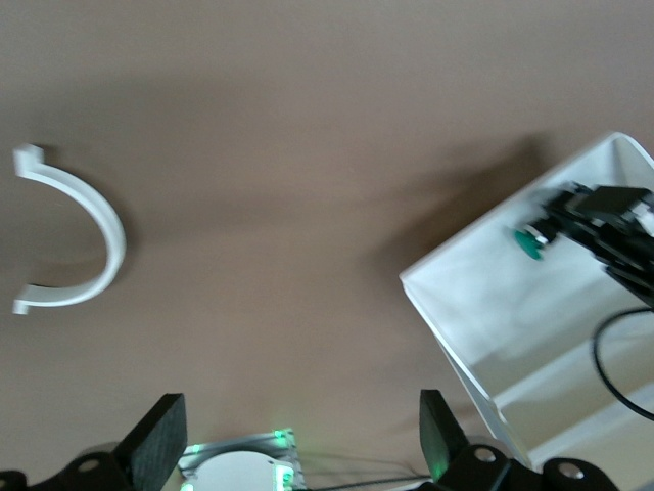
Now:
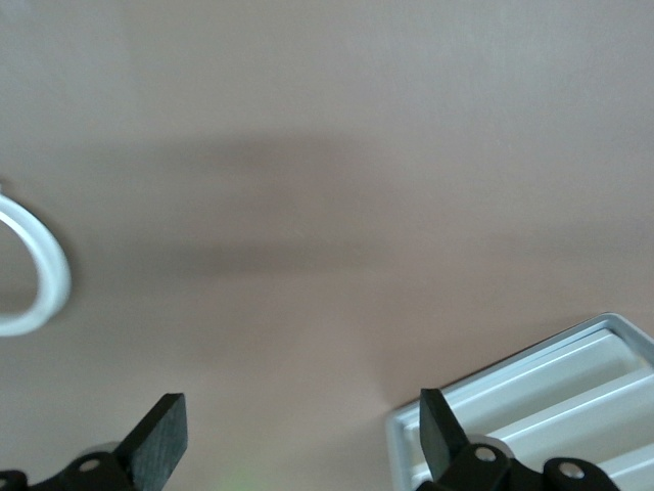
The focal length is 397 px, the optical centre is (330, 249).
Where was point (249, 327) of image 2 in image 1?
[306, 260]
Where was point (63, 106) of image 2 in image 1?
[108, 61]
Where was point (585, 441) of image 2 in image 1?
[600, 303]
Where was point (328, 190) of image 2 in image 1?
[377, 122]
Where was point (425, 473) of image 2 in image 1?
[476, 353]
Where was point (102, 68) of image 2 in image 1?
[148, 14]
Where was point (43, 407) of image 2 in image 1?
[108, 369]
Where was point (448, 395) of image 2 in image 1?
[479, 291]
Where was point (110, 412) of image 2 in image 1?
[175, 362]
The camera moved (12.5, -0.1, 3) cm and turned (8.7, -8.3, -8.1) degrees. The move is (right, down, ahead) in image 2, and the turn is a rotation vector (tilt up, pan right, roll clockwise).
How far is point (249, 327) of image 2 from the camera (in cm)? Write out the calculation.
In image 1: (306, 260)
Lens distortion: small
Corrected for the turn = (306, 260) rotated by (-8.7, 8.3, 8.1) degrees = (358, 322)
Parallax in x = 358 - 249 = 109 px
Pixels from centre = 358 - 330 = 28 px
Depth = (focal length × move right - pixels from centre × move ahead) / parallax = (397 × 12.5 - 28 × 3) / 109 = (4962.5 - 84) / 109 = 4878.5 / 109 = 44.8 cm
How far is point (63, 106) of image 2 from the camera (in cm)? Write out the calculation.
In image 1: (108, 61)
Lens distortion: small
Corrected for the turn = (108, 61) rotated by (-8.7, 8.3, 8.1) degrees = (209, 117)
Parallax in x = 209 - 63 = 146 px
Pixels from centre = 209 - 330 = -121 px
Depth = (focal length × move right - pixels from centre × move ahead) / parallax = (397 × 12.5 - (-121) × 3) / 146 = (4962.5 - (-363)) / 146 = 5325.5 / 146 = 36.5 cm
